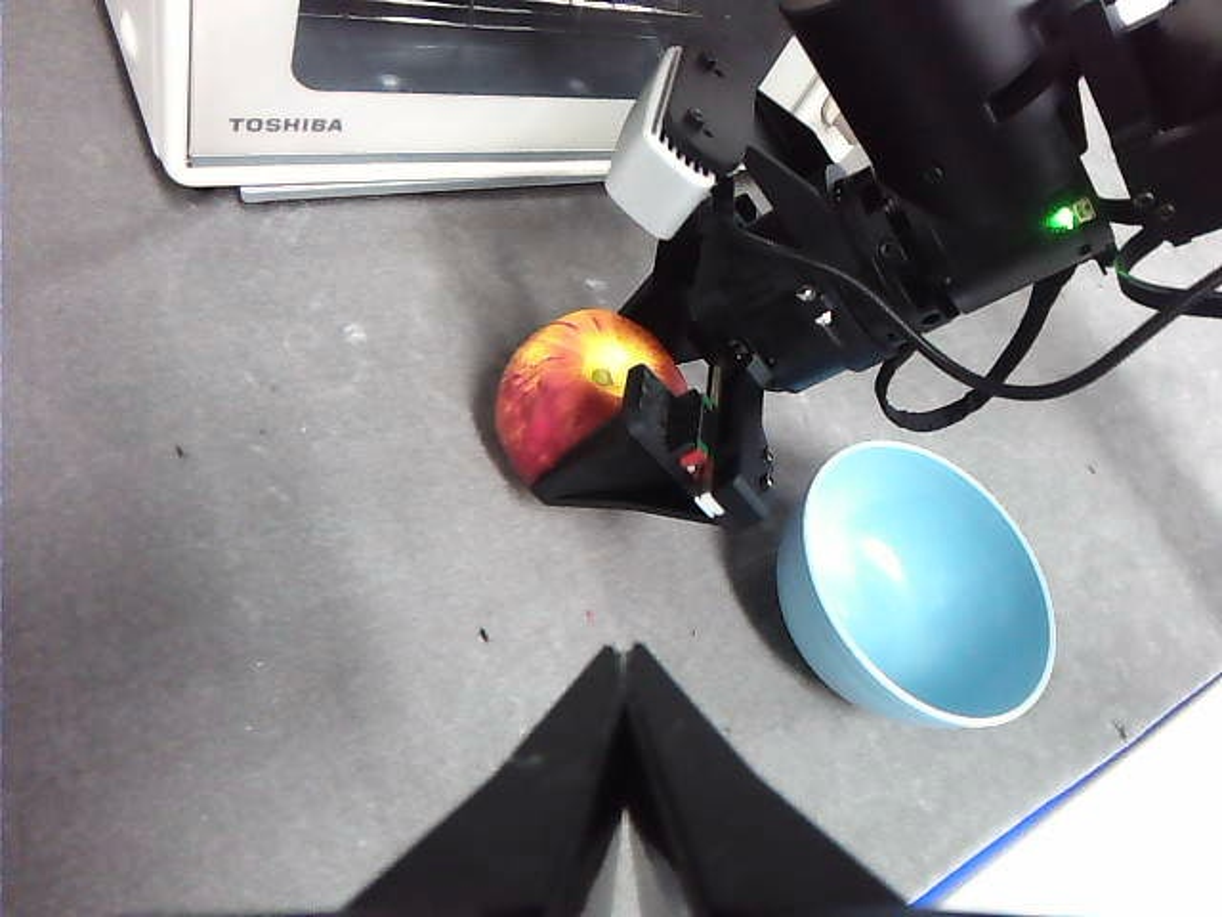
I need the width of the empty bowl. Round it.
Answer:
The real-world width of the empty bowl is close to 12 cm.
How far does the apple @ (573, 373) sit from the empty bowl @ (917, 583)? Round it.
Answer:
The distance of the empty bowl from the apple is about 20 cm.
